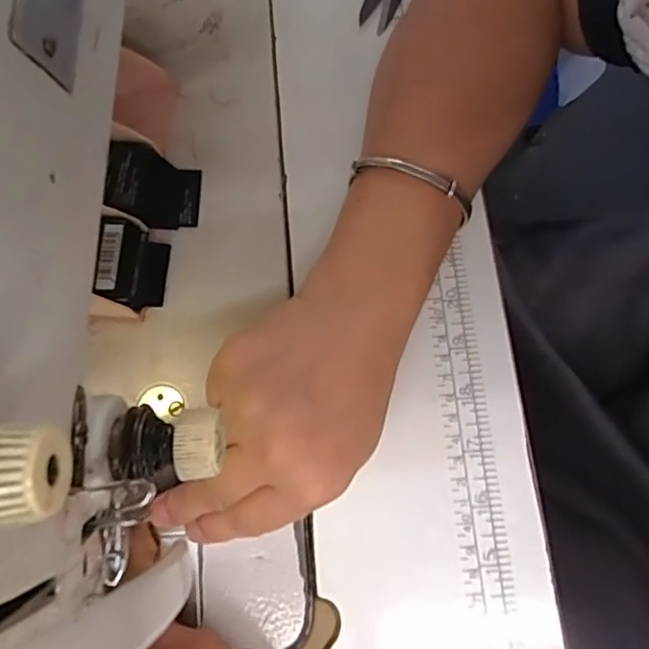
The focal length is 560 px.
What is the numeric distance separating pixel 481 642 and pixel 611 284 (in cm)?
29.2

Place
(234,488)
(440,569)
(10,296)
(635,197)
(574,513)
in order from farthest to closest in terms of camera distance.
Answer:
(635,197), (574,513), (440,569), (234,488), (10,296)

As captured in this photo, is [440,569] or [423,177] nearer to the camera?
[423,177]

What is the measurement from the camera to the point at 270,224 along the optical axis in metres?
0.315

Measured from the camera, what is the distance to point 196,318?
12.04 inches

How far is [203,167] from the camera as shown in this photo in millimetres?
320

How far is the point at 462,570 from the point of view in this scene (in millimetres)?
288

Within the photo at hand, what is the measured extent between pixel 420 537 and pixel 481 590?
35 millimetres

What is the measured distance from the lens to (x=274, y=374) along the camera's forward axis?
0.776ft

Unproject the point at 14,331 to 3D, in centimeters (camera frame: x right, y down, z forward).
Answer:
(-6.5, 0.1, 11.9)

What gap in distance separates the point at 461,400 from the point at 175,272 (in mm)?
167

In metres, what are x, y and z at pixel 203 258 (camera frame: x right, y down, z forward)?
(-0.068, -0.038, 0.312)

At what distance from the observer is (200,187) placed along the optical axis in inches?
12.51

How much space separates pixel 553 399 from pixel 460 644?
179 millimetres

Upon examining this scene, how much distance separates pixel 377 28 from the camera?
0.323m

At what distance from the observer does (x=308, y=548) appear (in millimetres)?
293

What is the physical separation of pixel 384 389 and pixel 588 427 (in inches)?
8.09

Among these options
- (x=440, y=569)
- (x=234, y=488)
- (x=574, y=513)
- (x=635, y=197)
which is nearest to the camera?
(x=234, y=488)

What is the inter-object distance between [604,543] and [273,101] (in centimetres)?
35.8

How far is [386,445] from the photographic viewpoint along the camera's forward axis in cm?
29.7

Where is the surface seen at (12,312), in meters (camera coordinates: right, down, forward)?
(-0.066, -0.003, 0.118)

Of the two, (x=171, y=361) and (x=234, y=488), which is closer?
(x=234, y=488)
